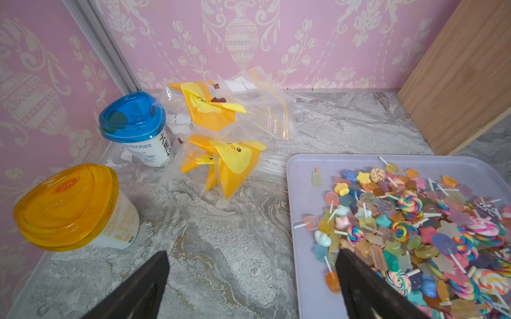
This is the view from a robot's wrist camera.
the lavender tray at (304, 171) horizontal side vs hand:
Right.
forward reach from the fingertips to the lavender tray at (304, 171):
23.1 centimetres.
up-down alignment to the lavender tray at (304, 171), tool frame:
Down 9.0 centimetres.
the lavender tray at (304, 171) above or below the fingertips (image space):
Above.
